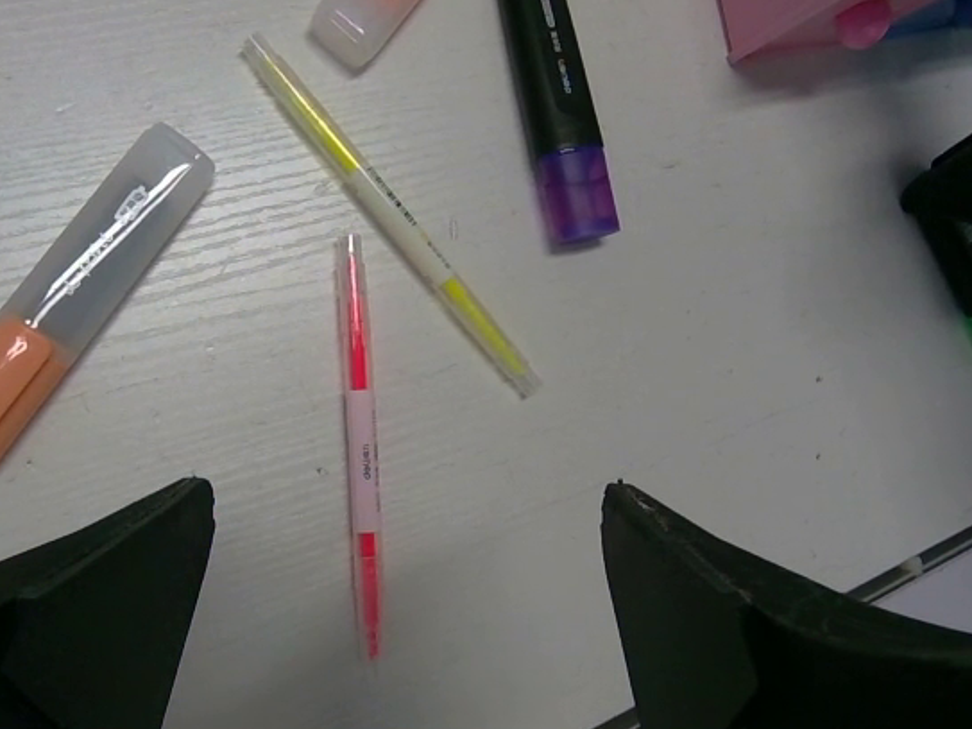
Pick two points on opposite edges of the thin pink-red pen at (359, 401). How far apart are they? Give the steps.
Actual size ≈ 14.5 cm
Edge pixels: (350, 235), (373, 657)
Apparent size = √((373 - 350)² + (657 - 235)²) = 423 px
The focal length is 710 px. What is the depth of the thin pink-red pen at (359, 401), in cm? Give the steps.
Distance = focal length · actual size / apparent size = 710 · 14.5 / 423 = 24.3 cm
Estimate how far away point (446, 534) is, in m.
0.255
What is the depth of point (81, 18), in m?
0.210
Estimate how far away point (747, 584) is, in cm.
8.9
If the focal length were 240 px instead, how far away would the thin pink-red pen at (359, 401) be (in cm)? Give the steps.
Distance = focal length · actual size / apparent size = 240 · 14.5 / 423 = 8.2 cm
